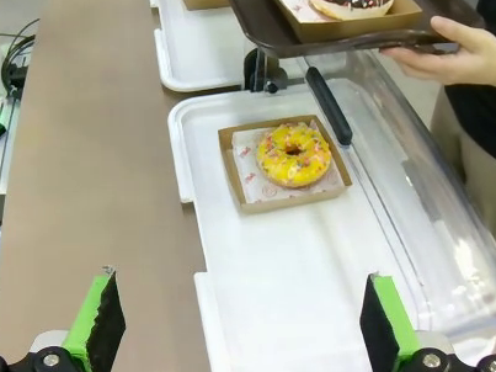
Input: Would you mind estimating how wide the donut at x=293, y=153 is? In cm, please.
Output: Approx. 9 cm.
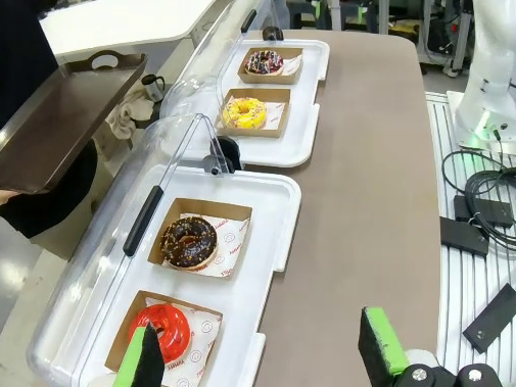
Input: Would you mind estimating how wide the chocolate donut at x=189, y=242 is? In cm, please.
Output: Approx. 9 cm.
